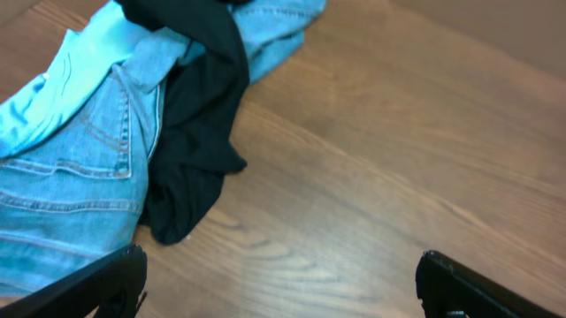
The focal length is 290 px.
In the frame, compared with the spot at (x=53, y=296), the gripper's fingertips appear higher.
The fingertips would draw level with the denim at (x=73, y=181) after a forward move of 18.1 cm.
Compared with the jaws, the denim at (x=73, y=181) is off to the left.
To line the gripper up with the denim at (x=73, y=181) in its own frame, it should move 21.6 cm to the left and 7.6 cm down.
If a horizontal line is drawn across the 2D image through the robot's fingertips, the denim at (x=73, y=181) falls above it.
